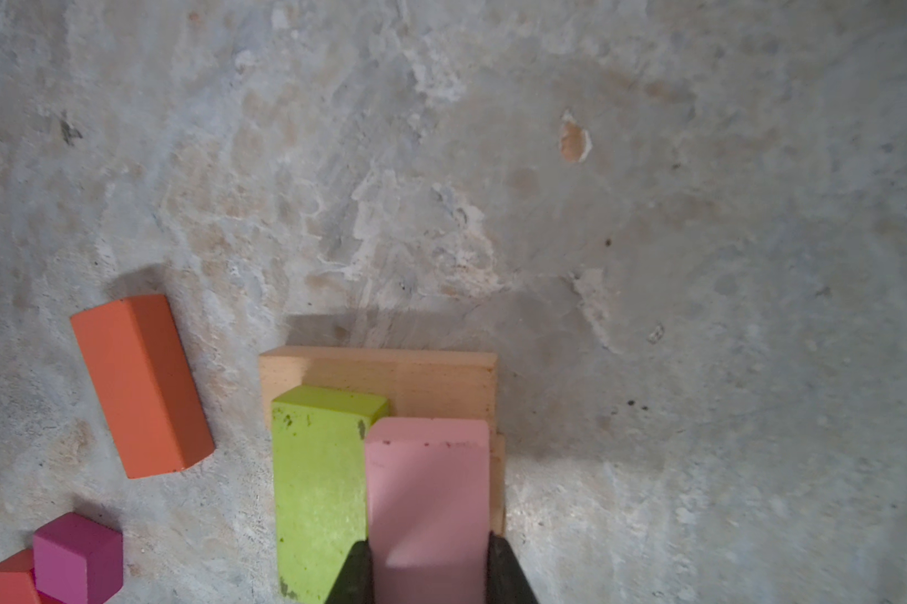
Compared with the fingertips, the magenta cube located at (x=76, y=546) sits off to the side by one hundred fifty-one millimetres to the left.
The forward distance from the fingertips along the gripper's axis to the magenta cube located at (x=76, y=546) is forty-seven millimetres.
